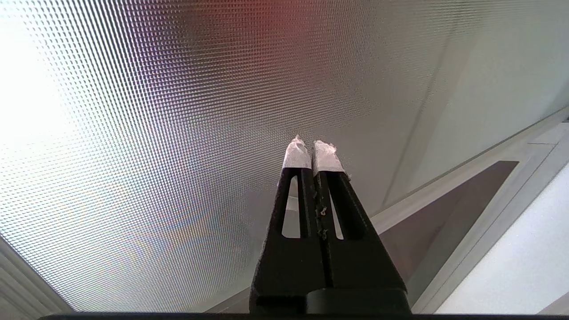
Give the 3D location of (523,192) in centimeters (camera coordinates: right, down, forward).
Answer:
(39.2, 5.2, 46.5)

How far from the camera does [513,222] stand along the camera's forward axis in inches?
20.31

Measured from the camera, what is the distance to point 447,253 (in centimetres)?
59.0

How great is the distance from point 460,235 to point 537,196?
14.2 centimetres

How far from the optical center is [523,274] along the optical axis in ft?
1.657

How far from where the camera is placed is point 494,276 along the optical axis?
565 millimetres

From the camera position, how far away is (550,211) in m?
0.457

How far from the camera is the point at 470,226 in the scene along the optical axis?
0.531 metres

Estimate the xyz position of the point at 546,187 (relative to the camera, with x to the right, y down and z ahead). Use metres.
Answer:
(0.421, 0.044, 0.456)

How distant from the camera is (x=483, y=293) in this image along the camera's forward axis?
0.594 m

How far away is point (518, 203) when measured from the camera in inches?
19.05

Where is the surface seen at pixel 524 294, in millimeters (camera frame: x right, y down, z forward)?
(428, 241, 507)

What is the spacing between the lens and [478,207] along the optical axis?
0.496 metres

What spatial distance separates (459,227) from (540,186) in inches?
5.62

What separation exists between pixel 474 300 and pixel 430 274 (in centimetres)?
10.0
